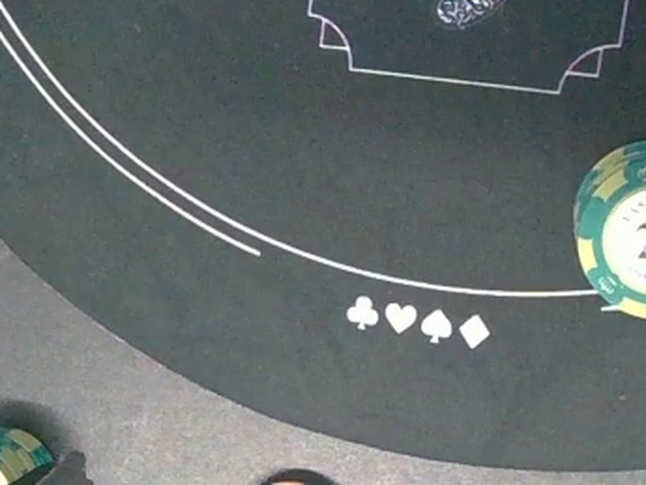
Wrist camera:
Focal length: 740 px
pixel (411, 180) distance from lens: 0.207 m.
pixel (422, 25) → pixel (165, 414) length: 0.142 m.
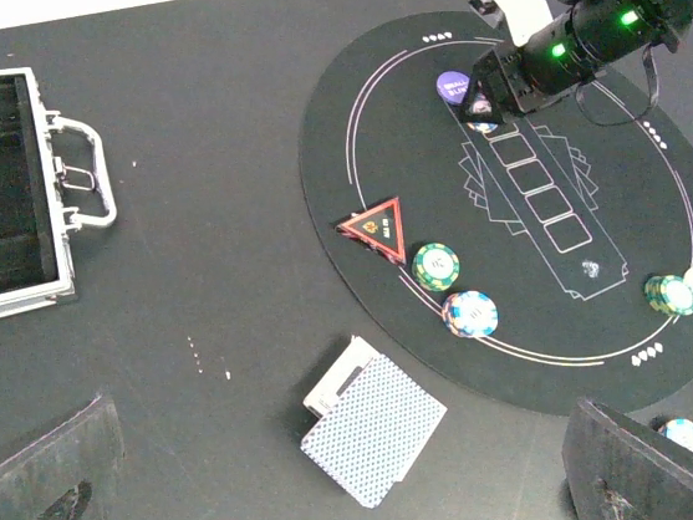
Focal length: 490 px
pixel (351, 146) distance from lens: 0.483 m.
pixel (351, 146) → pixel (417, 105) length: 0.099 m.
